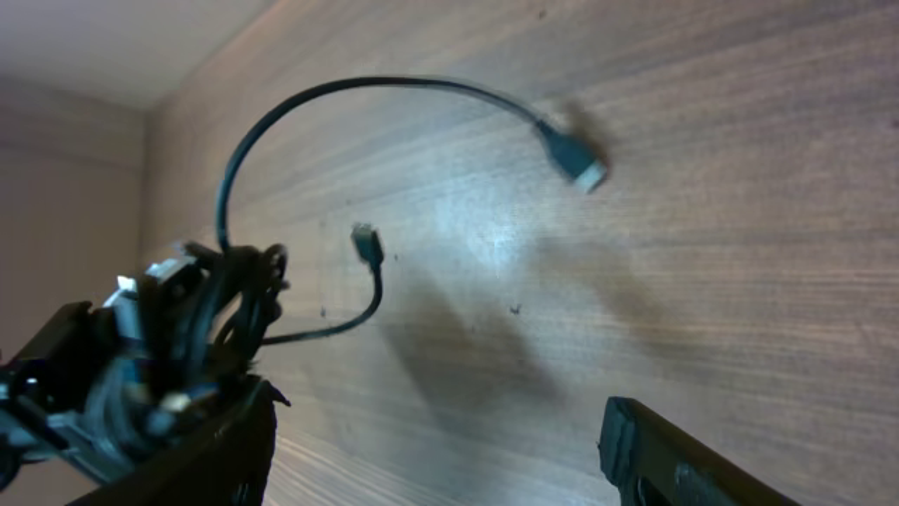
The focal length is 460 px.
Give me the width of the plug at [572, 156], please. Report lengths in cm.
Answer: My estimate is 2.0 cm.
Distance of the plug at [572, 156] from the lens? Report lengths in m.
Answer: Depth: 0.280 m.
